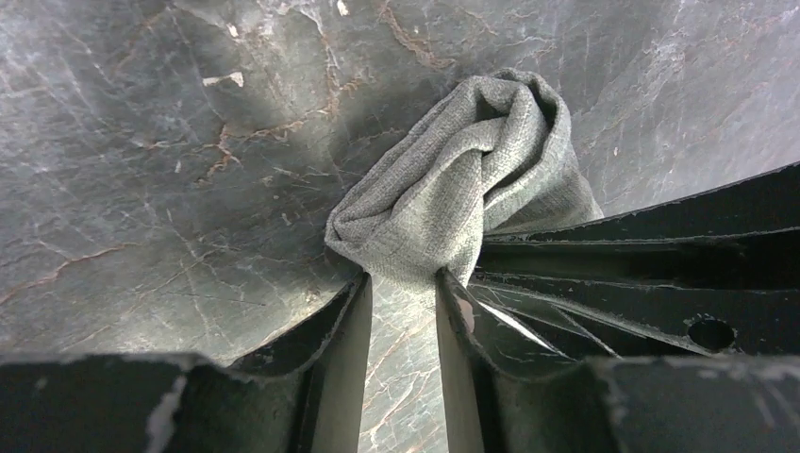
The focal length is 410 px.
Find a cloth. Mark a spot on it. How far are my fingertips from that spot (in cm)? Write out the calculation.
Where the fingertips would meet: pixel (401, 279), depth ≈ 14.9 cm
Cloth: pixel (478, 175), depth ≈ 12.1 cm
Ahead = object depth - fingertip depth = 12.1 - 14.9 = -2.8 cm
Right of the fingertips ≈ 2.3 cm
Down from the fingertips ≈ -3.4 cm
Straight-line distance = sqrt(ahead^2 + right^2 + down^2) = sqrt((-2.8)^2 + 2.3^2 + (-3.4)^2) = 5.0 cm
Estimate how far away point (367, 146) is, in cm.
12.5
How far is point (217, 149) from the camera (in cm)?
10.1
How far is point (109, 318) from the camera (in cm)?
10.6
